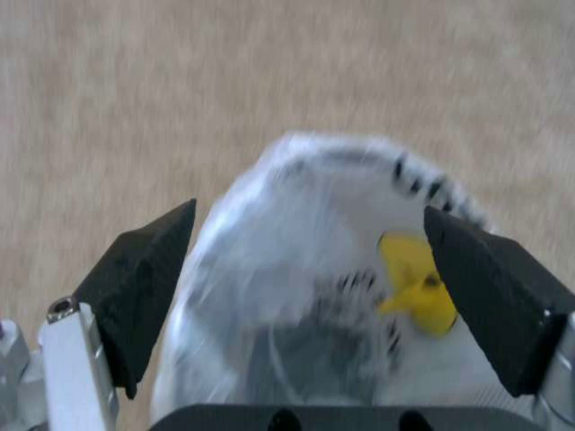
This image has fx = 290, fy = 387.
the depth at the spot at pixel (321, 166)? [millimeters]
~270 mm
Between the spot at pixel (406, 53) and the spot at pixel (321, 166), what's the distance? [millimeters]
~499 mm
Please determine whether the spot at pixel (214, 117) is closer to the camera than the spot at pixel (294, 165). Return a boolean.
false
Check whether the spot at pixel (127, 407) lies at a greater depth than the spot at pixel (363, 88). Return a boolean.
false
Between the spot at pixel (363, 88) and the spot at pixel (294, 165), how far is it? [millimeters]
~408 mm
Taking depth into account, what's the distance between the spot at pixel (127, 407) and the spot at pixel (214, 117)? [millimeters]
~385 mm
